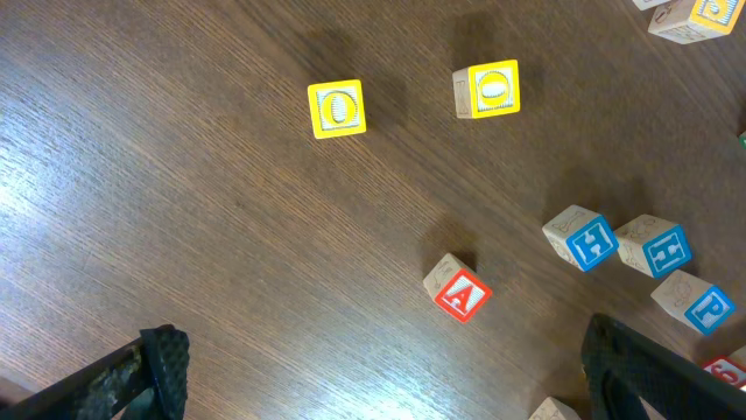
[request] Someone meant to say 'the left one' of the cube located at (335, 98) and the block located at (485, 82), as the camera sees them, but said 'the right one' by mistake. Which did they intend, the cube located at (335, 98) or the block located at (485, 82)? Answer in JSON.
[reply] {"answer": "the cube"}
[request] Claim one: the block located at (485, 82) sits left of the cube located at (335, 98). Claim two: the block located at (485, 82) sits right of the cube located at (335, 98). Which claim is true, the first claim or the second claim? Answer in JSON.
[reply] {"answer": "the second claim"}
